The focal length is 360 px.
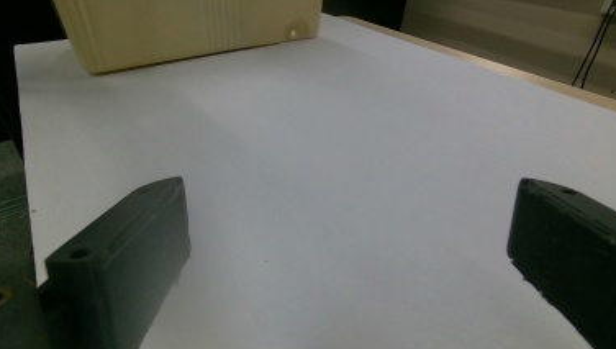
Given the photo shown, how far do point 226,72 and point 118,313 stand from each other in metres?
0.393

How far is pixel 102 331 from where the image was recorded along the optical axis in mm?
63

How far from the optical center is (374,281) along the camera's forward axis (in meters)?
0.189

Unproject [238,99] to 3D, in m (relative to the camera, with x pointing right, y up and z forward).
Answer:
(-0.071, 0.078, 0.367)

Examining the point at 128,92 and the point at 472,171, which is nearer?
the point at 472,171

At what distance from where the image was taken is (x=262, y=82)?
0.402 m

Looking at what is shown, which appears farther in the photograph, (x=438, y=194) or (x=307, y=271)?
(x=438, y=194)

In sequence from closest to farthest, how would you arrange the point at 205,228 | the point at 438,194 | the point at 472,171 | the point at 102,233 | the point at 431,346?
1. the point at 102,233
2. the point at 431,346
3. the point at 205,228
4. the point at 438,194
5. the point at 472,171

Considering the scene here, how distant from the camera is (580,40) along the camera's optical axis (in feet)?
3.971

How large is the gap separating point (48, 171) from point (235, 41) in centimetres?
29.5

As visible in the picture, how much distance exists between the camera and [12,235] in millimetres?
1177

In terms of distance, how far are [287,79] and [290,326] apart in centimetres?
30.5

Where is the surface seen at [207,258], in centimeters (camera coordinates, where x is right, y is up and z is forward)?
(-5.6, -4.7, 20.1)

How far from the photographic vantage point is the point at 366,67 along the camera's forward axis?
0.446 m

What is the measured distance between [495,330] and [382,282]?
5.6cm

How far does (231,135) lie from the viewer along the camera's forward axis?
309mm

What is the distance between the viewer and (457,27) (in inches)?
59.43

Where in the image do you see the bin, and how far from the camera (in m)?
[190,13], 0.426 m
